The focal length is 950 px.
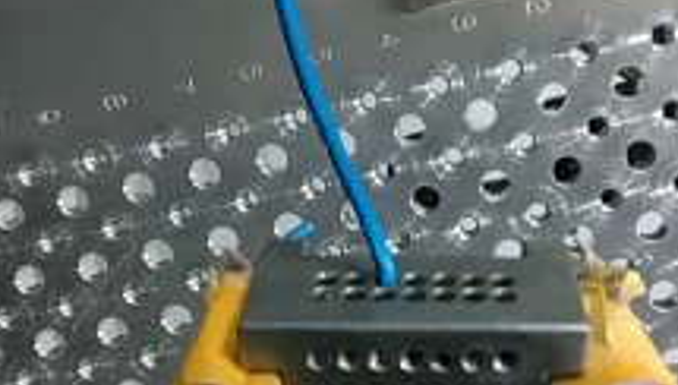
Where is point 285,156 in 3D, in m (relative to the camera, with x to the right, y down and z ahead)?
(-0.015, -0.010, 0.277)

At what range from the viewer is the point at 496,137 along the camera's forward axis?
0.269 m

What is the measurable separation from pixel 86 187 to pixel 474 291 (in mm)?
189

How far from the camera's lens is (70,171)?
28.6cm

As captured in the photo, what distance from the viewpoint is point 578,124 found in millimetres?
267

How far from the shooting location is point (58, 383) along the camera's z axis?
0.978 feet

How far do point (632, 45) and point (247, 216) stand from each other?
12.0 cm

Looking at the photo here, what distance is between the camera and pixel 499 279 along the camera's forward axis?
0.406ft

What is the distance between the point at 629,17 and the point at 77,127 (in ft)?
0.526

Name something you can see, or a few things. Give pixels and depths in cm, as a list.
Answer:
- connector (408, 317): 11.6 cm

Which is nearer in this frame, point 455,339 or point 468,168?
point 455,339

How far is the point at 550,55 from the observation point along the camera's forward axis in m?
0.266

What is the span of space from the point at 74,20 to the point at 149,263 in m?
0.072

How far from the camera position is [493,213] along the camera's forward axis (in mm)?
272

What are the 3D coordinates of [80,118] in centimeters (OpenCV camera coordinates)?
(-7.4, -2.1, 28.3)

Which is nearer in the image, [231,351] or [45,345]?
[231,351]

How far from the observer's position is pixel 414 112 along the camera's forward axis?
268mm
